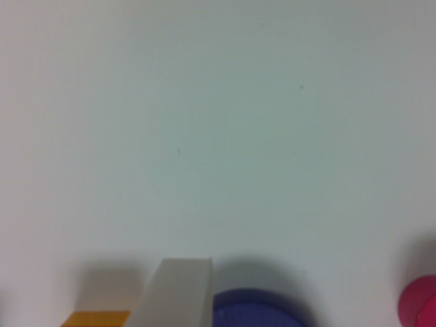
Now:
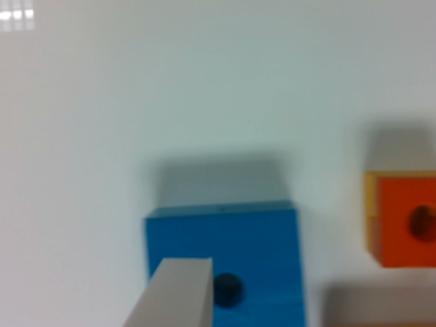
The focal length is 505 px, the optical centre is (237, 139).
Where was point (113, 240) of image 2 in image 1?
out of view
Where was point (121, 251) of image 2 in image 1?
out of view
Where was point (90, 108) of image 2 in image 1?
out of view
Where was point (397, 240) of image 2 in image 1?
out of view
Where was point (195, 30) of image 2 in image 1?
out of view
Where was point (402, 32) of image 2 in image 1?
[110, 176]
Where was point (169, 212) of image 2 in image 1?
out of view
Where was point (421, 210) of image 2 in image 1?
out of view
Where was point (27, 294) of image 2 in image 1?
out of view
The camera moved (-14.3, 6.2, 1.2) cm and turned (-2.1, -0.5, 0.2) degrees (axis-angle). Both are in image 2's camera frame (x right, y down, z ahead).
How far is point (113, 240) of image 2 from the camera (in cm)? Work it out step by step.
Same point in image 1: out of view, so can't triangulate
Depth ≈ 25.6 cm
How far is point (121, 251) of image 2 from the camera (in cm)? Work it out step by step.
Same point in image 1: out of view, so can't triangulate
Depth ≈ 25.6 cm
